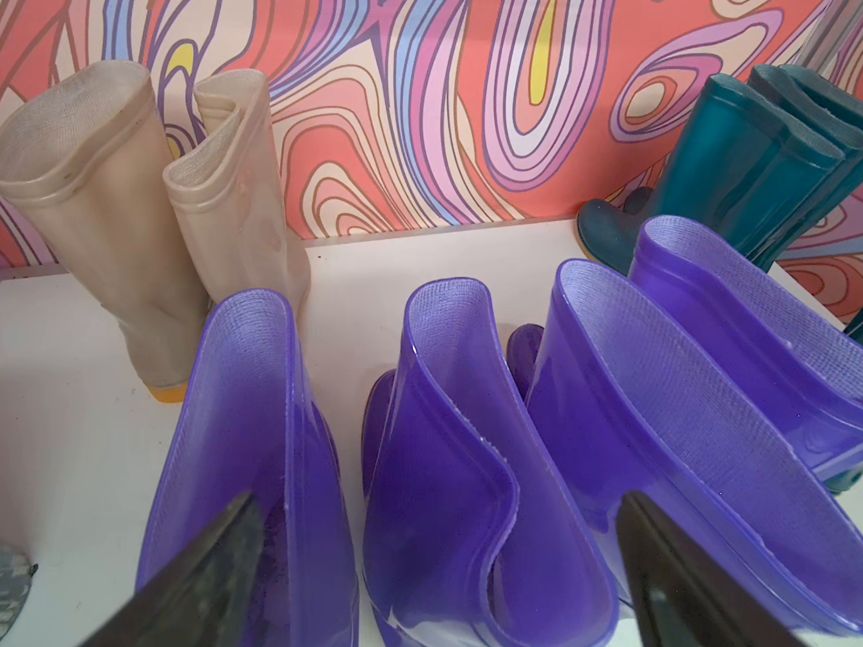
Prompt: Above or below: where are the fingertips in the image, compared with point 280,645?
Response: above

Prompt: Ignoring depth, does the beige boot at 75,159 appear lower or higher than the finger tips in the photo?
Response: higher

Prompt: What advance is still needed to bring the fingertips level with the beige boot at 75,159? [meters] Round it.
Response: 0.20 m

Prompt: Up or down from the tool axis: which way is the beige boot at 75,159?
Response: up

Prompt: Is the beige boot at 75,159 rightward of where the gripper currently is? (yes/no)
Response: no

